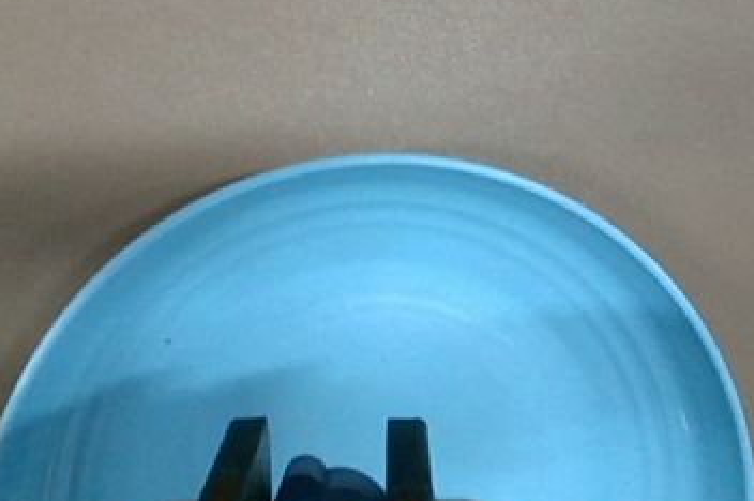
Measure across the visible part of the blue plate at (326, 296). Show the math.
Real size ≈ 17.2 cm
Edge pixels: (44, 341), (736, 395)
Size in the image = √((736 − 44)² + (395 − 341)²) = 694 px
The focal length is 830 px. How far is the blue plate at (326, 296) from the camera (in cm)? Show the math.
Distance = focal length × real size ÷ size in the image = 830 × 17.2 ÷ 694 = 20.6 cm
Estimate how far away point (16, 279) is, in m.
0.21
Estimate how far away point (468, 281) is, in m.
0.22
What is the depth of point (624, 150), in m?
0.24
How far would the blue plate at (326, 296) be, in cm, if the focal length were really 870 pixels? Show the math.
Distance = focal length × real size ÷ size in the image = 870 × 17.2 ÷ 694 = 21.6 cm
